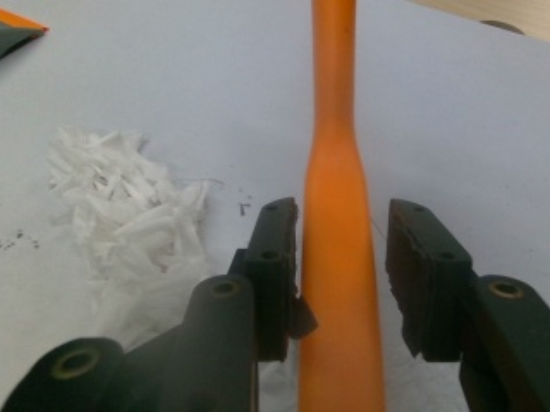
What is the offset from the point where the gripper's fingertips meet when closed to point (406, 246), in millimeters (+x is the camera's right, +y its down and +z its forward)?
(11, 3, -27)

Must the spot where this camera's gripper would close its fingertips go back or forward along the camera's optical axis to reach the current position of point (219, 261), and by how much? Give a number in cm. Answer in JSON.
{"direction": "forward", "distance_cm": 7.6}

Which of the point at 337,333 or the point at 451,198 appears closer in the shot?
the point at 337,333

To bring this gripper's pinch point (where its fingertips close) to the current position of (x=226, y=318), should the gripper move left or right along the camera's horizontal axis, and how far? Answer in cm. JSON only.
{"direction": "left", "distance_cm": 2.7}

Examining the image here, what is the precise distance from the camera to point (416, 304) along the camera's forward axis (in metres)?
0.077

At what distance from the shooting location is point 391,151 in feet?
0.699

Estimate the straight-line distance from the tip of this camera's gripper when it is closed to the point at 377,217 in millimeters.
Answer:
87

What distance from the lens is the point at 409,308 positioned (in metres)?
0.080

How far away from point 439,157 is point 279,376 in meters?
0.146

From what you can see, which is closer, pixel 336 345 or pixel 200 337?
pixel 200 337

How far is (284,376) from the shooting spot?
155 millimetres

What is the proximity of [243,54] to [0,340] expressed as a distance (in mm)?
217

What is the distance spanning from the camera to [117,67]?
27.3 centimetres

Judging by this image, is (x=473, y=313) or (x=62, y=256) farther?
(x=62, y=256)

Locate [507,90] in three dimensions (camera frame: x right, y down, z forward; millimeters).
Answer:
(153, -76, 230)

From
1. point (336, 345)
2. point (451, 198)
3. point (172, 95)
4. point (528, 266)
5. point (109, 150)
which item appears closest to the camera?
point (336, 345)

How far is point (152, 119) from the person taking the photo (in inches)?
9.59

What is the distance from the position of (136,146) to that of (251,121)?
0.070 meters

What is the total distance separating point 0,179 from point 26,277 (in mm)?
71

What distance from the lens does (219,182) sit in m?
0.212

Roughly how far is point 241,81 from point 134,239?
0.128 m

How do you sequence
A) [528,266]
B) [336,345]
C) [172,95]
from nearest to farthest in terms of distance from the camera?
[336,345], [528,266], [172,95]

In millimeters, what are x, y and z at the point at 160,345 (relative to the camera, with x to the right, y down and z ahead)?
(-19, 24, 66)

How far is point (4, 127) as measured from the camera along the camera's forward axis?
25.1 cm

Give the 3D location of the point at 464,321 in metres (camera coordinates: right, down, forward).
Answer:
(0.036, 0.022, 0.068)

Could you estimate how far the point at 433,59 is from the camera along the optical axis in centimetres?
25.1

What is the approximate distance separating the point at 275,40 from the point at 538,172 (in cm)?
19.6
